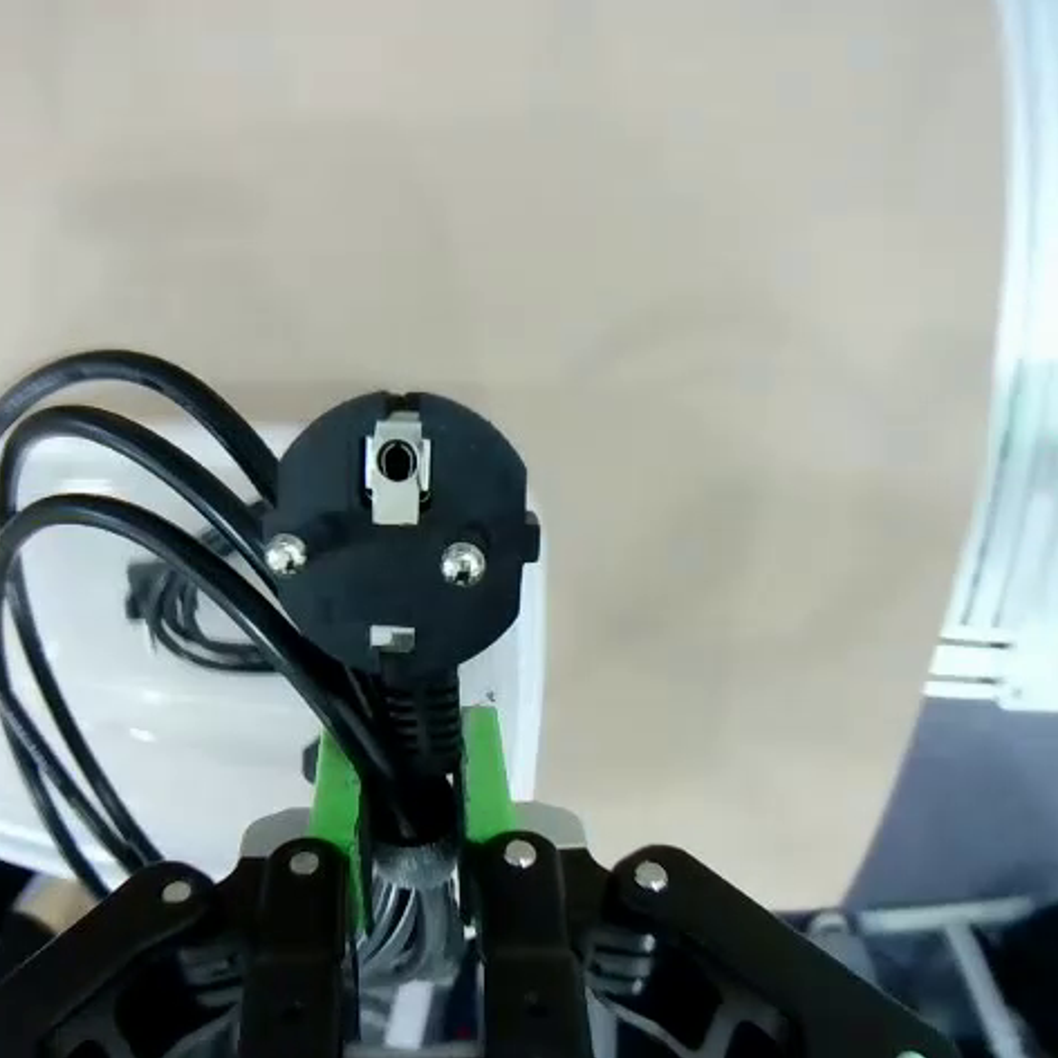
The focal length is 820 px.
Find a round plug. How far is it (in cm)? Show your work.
Position in the image: (402, 525)
Edge pixels: (274, 587), (486, 648)
Apparent size = sqrt((486 - 274)**2 + (648 - 587)**2) = 221 px
True size ~ 3.0 cm
Depth = focal length * true size / apparent size = 820 * 3.0 / 221 = 11.1 cm
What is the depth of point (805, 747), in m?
0.390
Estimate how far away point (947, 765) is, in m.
1.337
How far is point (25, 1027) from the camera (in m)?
0.072
